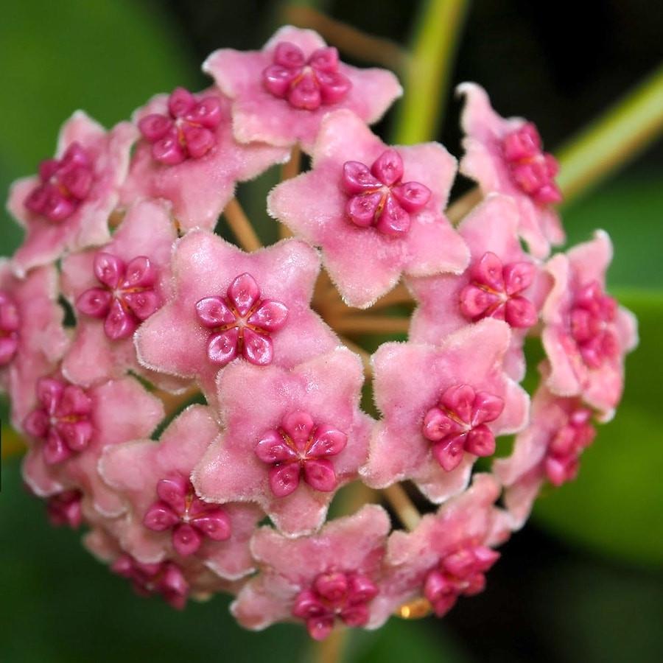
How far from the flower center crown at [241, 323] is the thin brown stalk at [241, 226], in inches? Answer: 0.7 inches
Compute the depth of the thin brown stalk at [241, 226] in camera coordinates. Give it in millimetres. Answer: 132 millimetres
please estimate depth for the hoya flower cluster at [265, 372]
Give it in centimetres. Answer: 11.8 centimetres
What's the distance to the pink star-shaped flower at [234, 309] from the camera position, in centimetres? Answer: 11.8 centimetres
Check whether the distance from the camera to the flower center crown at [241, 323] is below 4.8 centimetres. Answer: no
